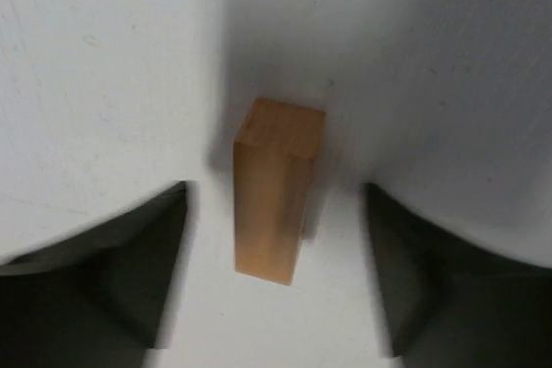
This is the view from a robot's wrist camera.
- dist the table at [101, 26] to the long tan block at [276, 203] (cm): 8.5
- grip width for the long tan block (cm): 2.5
